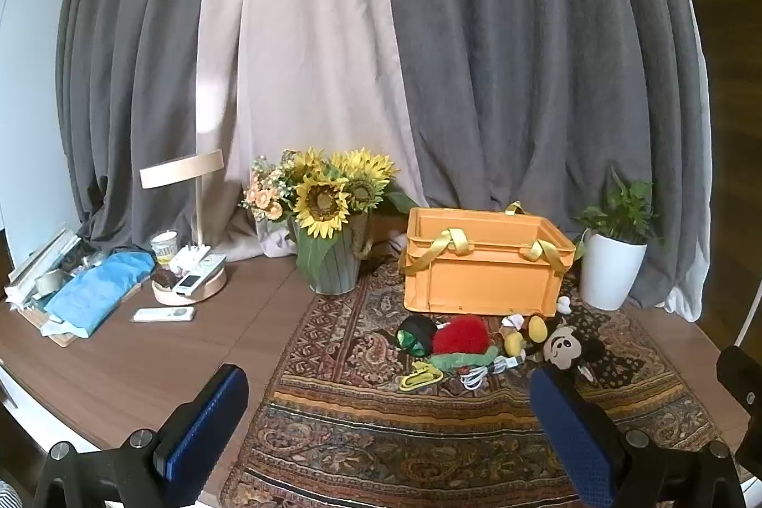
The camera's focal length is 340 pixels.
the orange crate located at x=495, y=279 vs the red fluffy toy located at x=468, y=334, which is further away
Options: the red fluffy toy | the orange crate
the orange crate
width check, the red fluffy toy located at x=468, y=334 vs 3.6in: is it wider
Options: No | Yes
No
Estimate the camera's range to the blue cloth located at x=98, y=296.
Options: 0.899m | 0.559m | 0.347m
0.559m
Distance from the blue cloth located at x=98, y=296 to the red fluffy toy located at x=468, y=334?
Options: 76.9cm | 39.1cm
76.9cm
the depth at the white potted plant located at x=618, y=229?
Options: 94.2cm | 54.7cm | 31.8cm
54.7cm
